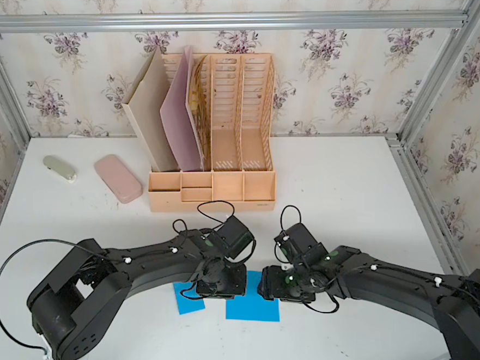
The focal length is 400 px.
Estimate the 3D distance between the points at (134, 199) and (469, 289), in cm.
78.2
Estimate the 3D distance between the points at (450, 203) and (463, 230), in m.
0.085
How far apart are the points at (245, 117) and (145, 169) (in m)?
0.386
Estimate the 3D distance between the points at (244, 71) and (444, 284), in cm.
74.0
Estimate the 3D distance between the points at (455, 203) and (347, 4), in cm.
59.6
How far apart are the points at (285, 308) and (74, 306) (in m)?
0.541
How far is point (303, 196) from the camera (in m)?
1.091
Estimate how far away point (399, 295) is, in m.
0.540
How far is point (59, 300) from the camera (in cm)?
49.8
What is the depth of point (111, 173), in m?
1.132
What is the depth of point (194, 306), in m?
0.893
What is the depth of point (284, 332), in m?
0.861
